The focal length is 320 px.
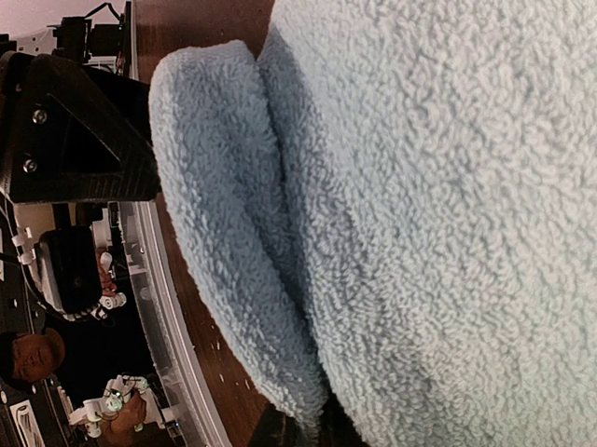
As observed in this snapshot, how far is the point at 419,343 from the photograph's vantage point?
59mm

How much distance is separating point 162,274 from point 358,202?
30.8cm

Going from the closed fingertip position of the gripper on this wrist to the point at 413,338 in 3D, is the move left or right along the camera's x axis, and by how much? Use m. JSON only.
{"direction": "right", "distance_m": 0.021}

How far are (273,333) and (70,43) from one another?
0.586 meters

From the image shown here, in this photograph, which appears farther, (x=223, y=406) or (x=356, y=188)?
(x=223, y=406)

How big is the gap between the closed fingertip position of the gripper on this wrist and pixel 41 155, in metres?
0.139

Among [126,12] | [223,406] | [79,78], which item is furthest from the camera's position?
[126,12]

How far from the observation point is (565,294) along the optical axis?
39mm

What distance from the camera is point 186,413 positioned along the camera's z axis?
0.474 meters

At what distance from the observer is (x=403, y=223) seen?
61mm

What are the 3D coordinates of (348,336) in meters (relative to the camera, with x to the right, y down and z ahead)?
(0.010, 0.026, 0.067)

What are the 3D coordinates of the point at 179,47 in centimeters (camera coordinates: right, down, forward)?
(-8.8, -12.3, 19.0)

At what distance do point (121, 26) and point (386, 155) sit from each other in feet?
1.980

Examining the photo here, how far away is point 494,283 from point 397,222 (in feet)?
0.075

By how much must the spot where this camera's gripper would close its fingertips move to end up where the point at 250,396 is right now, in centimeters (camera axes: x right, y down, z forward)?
(-3.4, 5.2, 7.8)

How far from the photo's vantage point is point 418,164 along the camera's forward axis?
5.7cm

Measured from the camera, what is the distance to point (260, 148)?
78mm

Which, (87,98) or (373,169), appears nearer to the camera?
(373,169)

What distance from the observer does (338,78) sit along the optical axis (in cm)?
6.6

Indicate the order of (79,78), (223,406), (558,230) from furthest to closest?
1. (223,406)
2. (79,78)
3. (558,230)

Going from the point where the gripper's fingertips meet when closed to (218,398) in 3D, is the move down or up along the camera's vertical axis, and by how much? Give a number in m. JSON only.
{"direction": "down", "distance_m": 0.097}

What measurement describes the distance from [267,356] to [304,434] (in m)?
0.024

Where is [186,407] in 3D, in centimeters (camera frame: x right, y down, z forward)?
(-19.5, 31.0, 44.0)

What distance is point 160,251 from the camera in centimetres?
32.4

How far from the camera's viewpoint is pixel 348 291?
0.224ft

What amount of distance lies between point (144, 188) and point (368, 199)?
3.13 inches
